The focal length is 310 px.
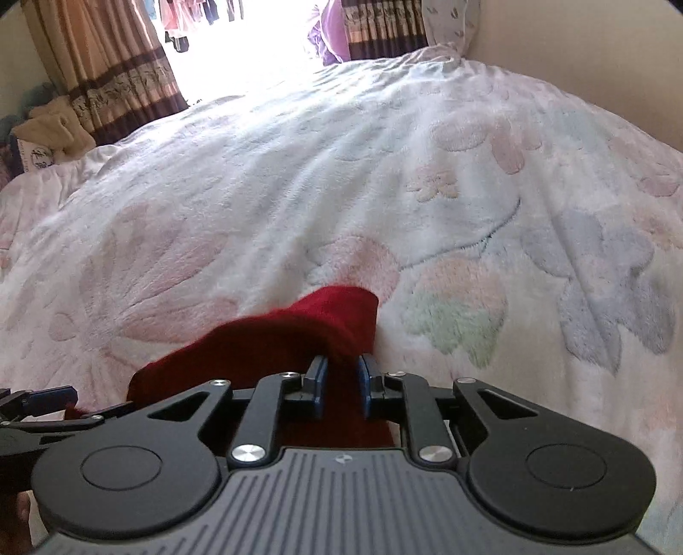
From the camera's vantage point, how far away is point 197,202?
0.380 metres

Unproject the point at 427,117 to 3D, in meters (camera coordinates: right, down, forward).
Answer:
(0.135, -0.278, 0.452)

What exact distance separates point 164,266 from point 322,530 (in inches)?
12.88

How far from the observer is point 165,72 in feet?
3.623

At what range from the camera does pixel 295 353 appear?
148 mm

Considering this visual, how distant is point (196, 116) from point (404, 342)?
39.89 inches

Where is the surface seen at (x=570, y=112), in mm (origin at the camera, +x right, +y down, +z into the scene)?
(442, -342, 425)

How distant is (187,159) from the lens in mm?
528

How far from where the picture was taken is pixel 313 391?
94 mm

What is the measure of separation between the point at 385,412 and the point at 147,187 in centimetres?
57.7

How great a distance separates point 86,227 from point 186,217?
314 mm

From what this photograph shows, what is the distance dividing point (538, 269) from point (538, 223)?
0.215ft

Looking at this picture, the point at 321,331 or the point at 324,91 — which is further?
the point at 324,91

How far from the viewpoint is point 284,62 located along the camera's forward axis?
1.788 meters

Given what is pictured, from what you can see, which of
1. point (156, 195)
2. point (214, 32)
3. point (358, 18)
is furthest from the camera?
point (214, 32)

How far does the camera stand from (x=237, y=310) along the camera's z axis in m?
0.236

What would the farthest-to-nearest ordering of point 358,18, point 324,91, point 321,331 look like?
1. point 358,18
2. point 324,91
3. point 321,331

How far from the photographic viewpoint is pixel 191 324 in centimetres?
23.5

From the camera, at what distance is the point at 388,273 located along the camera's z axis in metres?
0.230

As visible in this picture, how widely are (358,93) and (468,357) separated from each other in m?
0.671

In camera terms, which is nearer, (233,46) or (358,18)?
(358,18)

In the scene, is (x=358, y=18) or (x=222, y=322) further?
(x=358, y=18)

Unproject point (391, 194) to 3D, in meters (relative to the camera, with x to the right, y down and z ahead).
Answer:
(0.046, -0.093, 0.305)
